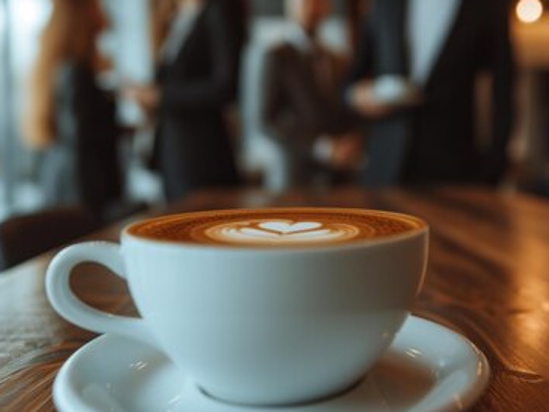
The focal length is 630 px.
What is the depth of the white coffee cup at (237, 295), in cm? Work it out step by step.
Edges: (44, 283), (423, 283)
Physical size ≈ 18.6 cm
Size in pixels = 423 − 44 = 379 px
Distance from the camera = focal length × physical size / size in pixels = 630 × 18.6 / 379 = 30.9 cm
